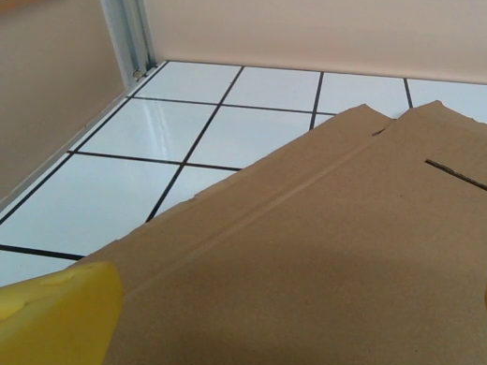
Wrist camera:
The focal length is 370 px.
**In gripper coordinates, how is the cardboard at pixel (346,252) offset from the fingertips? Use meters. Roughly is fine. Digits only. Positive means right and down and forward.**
0.03, 0.09, 0.11

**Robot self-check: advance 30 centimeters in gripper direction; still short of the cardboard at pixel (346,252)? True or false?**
False

